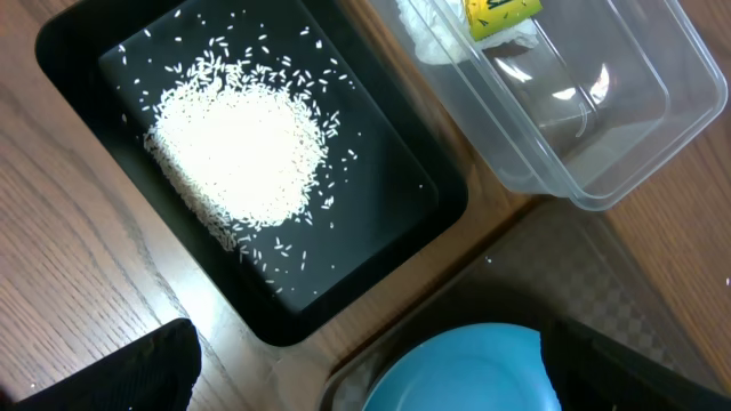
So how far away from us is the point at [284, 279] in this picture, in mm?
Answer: 294mm.
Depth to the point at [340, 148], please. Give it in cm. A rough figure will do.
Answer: 30cm.
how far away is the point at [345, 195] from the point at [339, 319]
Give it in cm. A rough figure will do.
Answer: 10cm.
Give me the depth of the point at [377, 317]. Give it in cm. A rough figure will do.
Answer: 31cm.
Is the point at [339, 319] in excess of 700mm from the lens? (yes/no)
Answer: No.
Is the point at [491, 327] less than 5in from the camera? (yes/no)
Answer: No.
